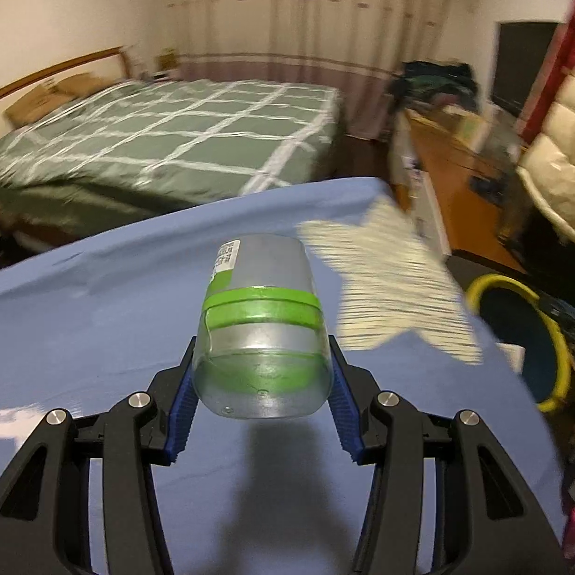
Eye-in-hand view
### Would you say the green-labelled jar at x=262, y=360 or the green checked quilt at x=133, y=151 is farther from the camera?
The green checked quilt

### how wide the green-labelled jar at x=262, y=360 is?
4.3 cm

